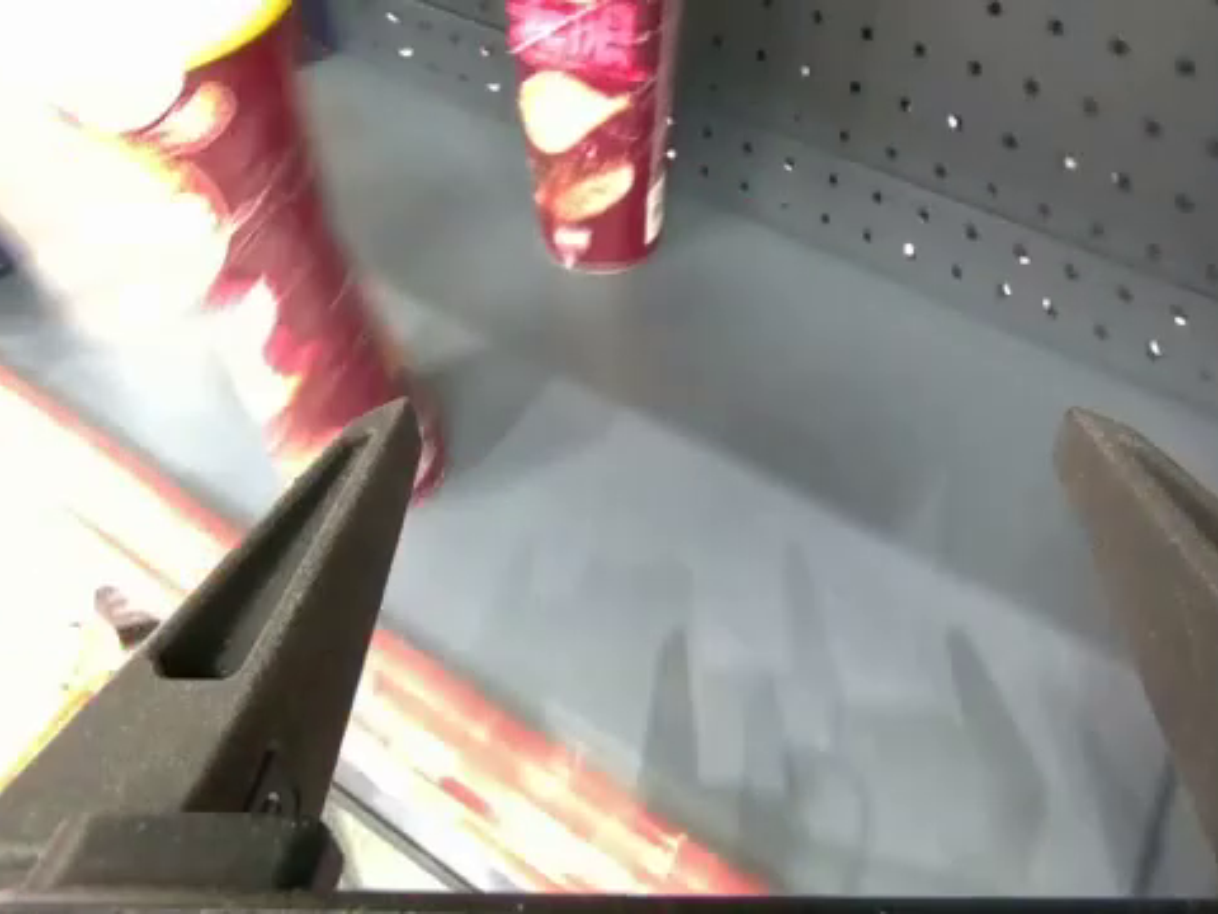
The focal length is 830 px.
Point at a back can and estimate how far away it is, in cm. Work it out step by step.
Pixel: (592, 128)
Edges: (526, 137), (668, 137)
Apparent size = 668 - 526 = 142 px
Real size ≈ 6.8 cm
Distance = focal length × real size / apparent size = 830 × 6.8 / 142 = 39.7 cm
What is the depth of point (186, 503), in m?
0.366
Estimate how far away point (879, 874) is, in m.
0.287
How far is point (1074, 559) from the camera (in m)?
0.365
